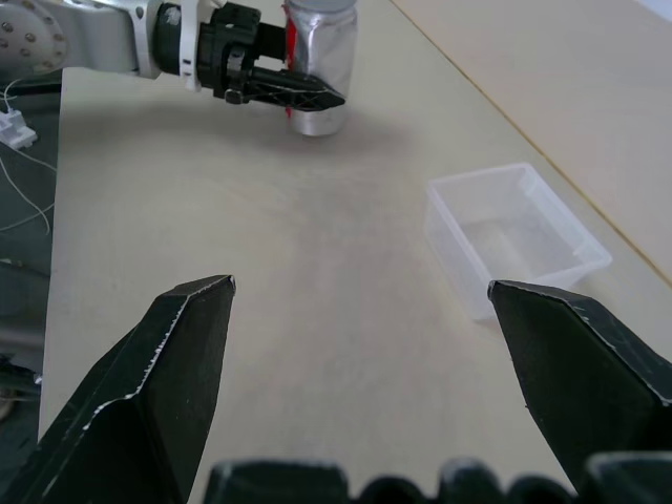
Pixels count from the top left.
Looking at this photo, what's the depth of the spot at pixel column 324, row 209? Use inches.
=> approximately 11.7 inches
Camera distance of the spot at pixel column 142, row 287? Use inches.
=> approximately 9.6 inches
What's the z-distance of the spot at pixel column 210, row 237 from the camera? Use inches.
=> approximately 10.7 inches
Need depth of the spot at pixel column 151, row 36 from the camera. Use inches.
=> approximately 11.6 inches
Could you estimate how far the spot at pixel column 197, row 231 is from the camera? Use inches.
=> approximately 10.8 inches
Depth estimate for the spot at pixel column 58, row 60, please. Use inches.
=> approximately 11.7 inches
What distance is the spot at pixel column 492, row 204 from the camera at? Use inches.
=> approximately 11.5 inches
